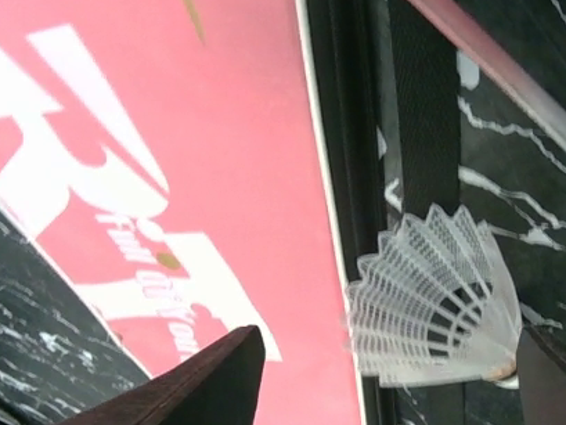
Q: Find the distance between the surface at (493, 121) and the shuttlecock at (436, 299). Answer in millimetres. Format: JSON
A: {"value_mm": 67}
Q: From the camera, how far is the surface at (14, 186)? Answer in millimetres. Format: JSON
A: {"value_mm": 288}
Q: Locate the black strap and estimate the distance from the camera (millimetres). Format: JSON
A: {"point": [418, 132], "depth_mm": 188}
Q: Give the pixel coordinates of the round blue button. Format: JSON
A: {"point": null}
